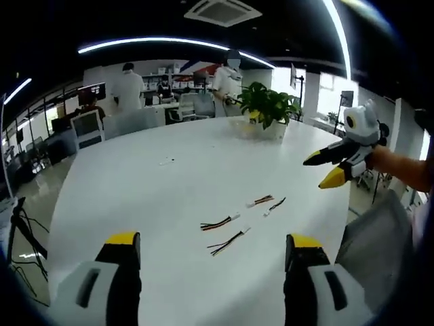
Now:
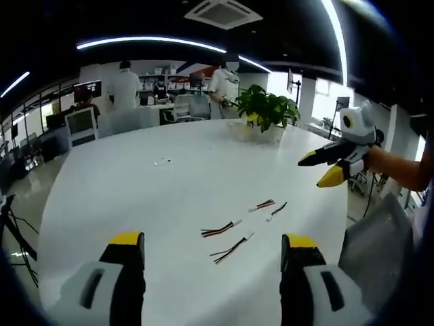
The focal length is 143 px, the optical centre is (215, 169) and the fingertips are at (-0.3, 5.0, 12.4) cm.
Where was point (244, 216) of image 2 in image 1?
[242, 211]
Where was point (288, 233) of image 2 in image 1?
[292, 233]
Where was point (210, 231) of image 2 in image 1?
[209, 225]
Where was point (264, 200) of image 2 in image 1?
[262, 195]
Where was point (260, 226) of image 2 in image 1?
[258, 221]
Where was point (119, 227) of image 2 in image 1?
[123, 224]
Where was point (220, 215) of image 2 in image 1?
[218, 210]
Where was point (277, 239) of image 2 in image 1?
[274, 235]
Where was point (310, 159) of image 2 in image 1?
[314, 159]
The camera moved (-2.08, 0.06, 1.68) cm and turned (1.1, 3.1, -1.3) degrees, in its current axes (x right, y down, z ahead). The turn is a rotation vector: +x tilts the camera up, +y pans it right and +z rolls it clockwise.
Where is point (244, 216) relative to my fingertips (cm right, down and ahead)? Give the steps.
In image 1: (242, 211)
Lens distortion: small
With the camera's turn undone = (242, 211) rotated by (-1.1, -3.1, 1.3) degrees = (233, 214)
Shift in x = 233 - 244 = -11 px
Pixels from centre = 233 - 215 = 18 px
Depth = (focal length × move right - pixels from centre × move ahead) / shift = (143 × (-2.08) - 18 × 1.68) / (-11) = (-297.44 - 30.24) / (-11) = -327.68 / (-11) = 29.8 cm
Right of the camera ≈ 6.2 cm
Down from the camera ≈ 10.3 cm
From the fingertips = (right, down, depth) - fingertips = (6.2, 10.3, 29.8) - (-0.3, 5.0, 12.4) = (6.5, 5.3, 17.4) cm
Between the fingers? no
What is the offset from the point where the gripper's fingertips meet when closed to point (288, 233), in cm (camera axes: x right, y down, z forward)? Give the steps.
In image 1: (292, 233)
Lens distortion: too large to triangulate
Estimated depth ≈ 25.8 cm
Right of the camera ≈ 15.7 cm
Down from the camera ≈ 13.7 cm
From the fingertips = (right, down, depth) - fingertips = (15.7, 13.7, 25.8) - (-0.3, 5.0, 12.4) = (16.0, 8.7, 13.4) cm
Between the fingers? no
